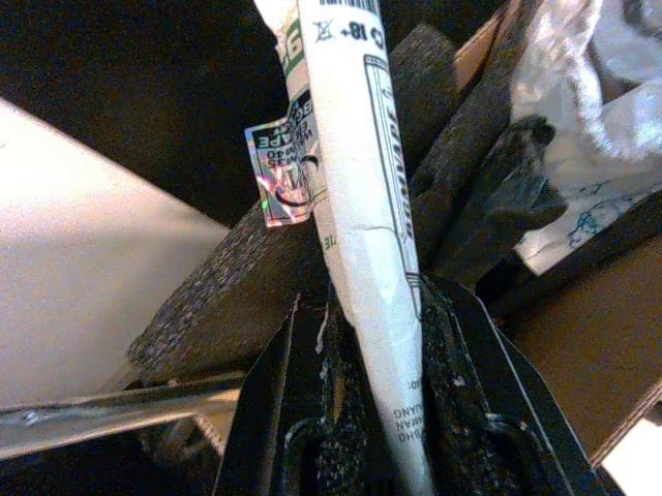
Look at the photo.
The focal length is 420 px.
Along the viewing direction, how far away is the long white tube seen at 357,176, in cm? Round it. approximately 6 centimeters
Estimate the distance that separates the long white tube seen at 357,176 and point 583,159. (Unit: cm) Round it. approximately 29 centimeters
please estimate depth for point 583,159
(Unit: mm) approximately 292 millimeters
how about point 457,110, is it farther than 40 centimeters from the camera no
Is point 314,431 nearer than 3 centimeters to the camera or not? no
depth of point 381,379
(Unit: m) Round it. approximately 0.07 meters
